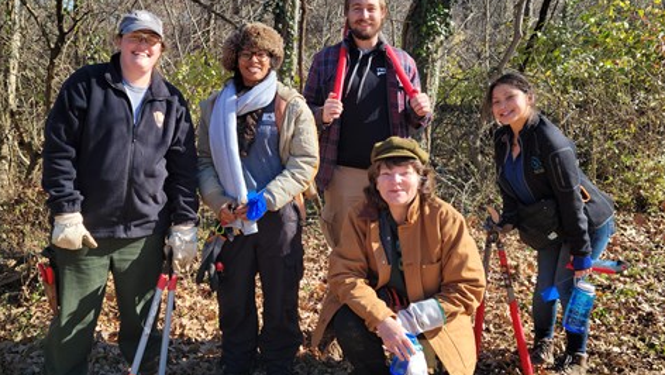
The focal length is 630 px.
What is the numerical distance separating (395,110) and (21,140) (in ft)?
12.4

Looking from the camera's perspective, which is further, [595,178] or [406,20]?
[595,178]

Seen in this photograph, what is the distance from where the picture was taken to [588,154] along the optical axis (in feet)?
27.2

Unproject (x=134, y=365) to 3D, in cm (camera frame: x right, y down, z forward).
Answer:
(-105, 95, 339)

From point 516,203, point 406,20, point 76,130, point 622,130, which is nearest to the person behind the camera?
point 76,130

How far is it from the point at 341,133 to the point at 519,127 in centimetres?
108

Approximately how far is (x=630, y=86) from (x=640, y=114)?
0.43m

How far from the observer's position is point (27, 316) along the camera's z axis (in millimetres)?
4655

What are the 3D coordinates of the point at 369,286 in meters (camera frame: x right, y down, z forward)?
(0.20, 0.53, 3.42)

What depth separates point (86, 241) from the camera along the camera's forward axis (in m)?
3.18

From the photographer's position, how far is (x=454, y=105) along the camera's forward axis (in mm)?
8787

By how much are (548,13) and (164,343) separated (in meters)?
9.95

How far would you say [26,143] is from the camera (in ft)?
19.3

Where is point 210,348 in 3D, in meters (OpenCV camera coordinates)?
(-0.84, 1.11, 4.38)

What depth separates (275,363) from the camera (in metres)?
3.82

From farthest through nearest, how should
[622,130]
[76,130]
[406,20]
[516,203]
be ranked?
1. [622,130]
2. [406,20]
3. [516,203]
4. [76,130]

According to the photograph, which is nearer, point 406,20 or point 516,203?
point 516,203

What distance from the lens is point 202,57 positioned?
24.2ft

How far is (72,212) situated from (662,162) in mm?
7139

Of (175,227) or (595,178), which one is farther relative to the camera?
(595,178)

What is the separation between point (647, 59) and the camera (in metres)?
8.57

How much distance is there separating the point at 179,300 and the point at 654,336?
3.60 meters

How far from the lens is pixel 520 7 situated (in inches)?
273
